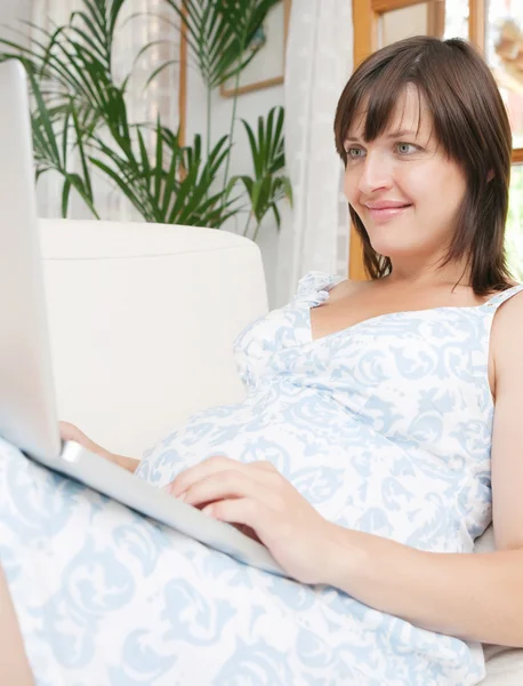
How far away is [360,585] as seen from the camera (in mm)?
749

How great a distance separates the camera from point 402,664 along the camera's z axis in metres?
0.80

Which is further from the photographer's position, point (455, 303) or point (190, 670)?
point (455, 303)

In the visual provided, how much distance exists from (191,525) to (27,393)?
18 cm

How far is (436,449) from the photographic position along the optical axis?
1.02 meters

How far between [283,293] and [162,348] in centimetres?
193

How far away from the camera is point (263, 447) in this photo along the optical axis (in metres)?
0.96

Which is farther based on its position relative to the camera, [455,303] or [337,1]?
[337,1]

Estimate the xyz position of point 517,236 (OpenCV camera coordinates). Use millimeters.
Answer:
(820, -342, 2670)

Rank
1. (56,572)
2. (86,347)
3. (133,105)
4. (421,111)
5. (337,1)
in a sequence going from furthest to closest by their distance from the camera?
1. (133,105)
2. (337,1)
3. (86,347)
4. (421,111)
5. (56,572)

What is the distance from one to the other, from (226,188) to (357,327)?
237cm

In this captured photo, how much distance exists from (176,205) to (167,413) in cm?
185

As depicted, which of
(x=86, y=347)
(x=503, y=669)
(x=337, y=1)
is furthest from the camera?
(x=337, y=1)

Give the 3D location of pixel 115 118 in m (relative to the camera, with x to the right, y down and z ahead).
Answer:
(-0.56, -0.86, 3.21)

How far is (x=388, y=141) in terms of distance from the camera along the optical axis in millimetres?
1153

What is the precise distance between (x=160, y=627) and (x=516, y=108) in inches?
93.5

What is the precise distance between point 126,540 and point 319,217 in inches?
99.9

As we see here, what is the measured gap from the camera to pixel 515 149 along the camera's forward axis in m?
2.62

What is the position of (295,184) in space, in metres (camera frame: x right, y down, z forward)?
(0.13, -0.60, 3.19)

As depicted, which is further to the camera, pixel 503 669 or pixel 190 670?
pixel 503 669

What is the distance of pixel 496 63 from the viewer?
8.86 ft

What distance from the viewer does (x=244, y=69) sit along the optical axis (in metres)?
3.73

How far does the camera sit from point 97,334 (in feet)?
4.48
